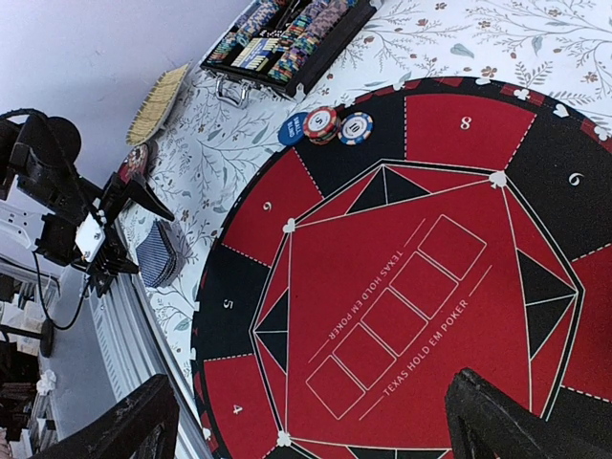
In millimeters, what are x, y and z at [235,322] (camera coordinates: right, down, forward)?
(-76, 100, 329)

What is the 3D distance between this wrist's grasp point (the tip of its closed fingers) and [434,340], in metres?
0.160

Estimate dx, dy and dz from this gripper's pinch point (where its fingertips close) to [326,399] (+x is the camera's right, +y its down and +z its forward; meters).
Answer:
(0.014, 0.091, 0.154)

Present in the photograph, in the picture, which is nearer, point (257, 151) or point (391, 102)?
point (391, 102)

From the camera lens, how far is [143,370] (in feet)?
1.283

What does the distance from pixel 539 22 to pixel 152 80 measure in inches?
30.23

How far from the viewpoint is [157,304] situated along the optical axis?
1.380 ft

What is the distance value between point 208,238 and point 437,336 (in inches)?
11.58

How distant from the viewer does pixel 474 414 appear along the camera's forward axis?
7.6 centimetres

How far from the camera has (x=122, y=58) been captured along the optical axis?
0.594m

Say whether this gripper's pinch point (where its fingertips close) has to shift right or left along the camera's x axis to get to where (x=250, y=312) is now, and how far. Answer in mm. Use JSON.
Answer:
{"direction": "left", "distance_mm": 60}

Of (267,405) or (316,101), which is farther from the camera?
(316,101)

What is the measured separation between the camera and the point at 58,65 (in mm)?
504

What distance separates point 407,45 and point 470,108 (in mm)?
131

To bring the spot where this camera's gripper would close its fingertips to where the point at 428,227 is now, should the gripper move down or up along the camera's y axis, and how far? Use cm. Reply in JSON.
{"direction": "up", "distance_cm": 5.3}

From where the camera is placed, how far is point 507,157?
23.2cm

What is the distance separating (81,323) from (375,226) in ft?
2.102

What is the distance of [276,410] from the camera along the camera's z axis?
26.7 centimetres

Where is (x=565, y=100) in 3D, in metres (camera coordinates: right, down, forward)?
(0.232, -0.114, 0.214)

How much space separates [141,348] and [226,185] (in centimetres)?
26.8

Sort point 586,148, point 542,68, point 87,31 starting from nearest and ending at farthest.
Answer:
point 586,148, point 542,68, point 87,31

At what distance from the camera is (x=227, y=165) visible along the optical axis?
43.2 centimetres

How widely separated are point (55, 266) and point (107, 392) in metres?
0.489

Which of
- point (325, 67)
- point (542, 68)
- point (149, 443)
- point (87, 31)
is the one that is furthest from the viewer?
point (87, 31)

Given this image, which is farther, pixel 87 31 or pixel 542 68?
pixel 87 31

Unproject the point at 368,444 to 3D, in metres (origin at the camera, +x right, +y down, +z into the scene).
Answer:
(0.048, 0.170, 0.215)

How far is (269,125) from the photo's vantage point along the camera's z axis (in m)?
0.414
